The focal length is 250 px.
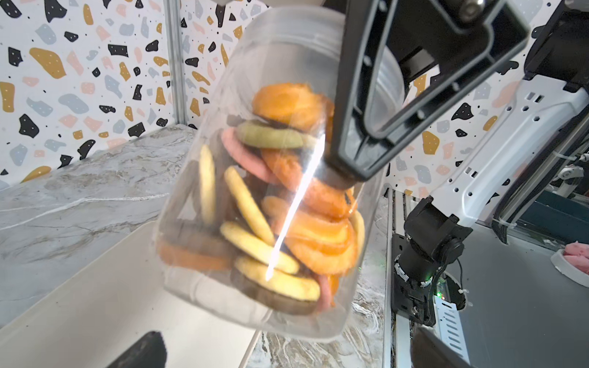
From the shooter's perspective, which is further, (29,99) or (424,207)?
(29,99)

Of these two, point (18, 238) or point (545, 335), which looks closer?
point (18, 238)

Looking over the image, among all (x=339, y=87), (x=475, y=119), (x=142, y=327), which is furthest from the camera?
(x=475, y=119)

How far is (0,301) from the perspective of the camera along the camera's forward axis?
0.966 feet

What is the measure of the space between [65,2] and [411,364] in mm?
860

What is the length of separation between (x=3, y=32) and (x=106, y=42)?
0.181 m

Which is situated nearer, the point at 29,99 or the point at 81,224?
the point at 81,224

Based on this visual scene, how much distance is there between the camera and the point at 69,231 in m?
0.398

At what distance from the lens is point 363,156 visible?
0.084m

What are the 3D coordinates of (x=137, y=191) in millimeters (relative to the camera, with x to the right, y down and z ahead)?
(-334, 16, 513)

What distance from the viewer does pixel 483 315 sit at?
1.428ft

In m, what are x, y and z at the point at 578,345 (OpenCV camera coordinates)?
(0.502, 0.266, 0.427)

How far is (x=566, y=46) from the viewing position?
31.0cm

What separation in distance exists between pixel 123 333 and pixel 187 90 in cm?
71.6

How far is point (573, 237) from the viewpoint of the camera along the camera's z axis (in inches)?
26.54

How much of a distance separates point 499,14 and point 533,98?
33.1 centimetres

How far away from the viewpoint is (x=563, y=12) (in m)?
0.314

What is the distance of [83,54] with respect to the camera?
54.9cm

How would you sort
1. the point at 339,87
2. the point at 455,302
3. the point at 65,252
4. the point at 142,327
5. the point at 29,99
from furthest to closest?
the point at 29,99 → the point at 455,302 → the point at 65,252 → the point at 142,327 → the point at 339,87

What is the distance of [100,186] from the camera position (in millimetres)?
503

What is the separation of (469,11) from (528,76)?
14.12 inches

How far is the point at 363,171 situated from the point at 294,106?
3.1cm

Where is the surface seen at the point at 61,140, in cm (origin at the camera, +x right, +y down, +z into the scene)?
(-52.3, -9.1, 54.6)
